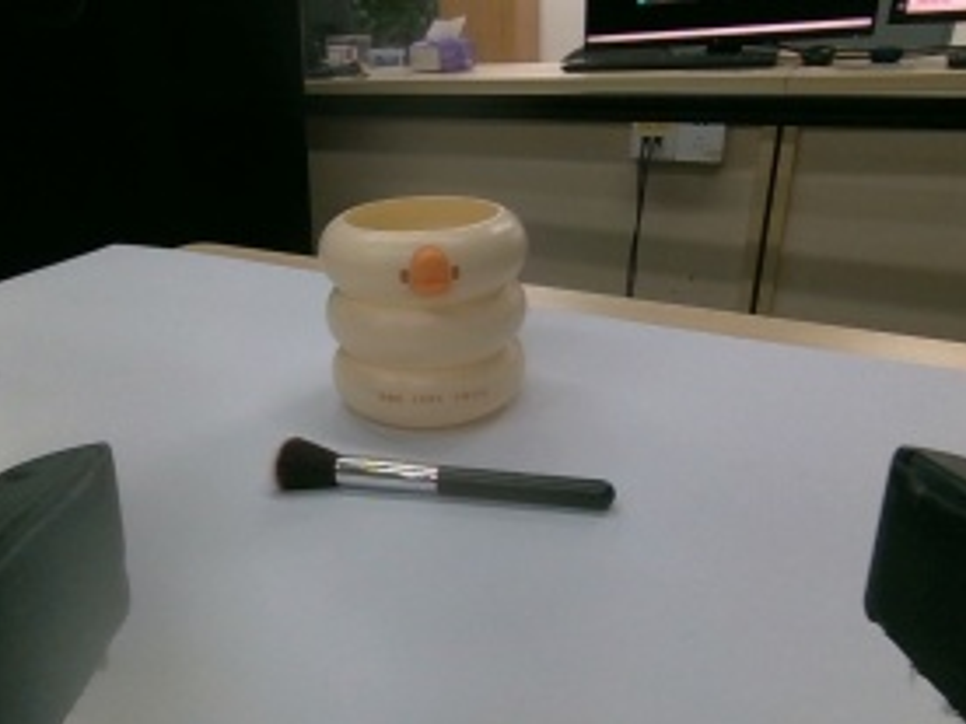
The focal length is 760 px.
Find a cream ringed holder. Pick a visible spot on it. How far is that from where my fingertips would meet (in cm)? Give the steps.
Where the fingertips would meet: at (486, 461), depth ≈ 11.2 cm
Cream ringed holder: at (425, 309), depth ≈ 35.1 cm
Forward = object depth - fingertip depth = 35.1 - 11.2 = 23.9 cm
Right of the fingertips ≈ -0.9 cm
Down from the fingertips ≈ -5.6 cm
Total distance = √(forward² + right² + down²) = √(23.9² + (-0.9)² + (-5.6)²) = 24.6 cm
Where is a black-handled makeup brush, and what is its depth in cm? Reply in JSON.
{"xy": [439, 477], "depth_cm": 32.8}
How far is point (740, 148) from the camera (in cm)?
141.6
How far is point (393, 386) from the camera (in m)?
0.37
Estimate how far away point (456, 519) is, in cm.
31.6
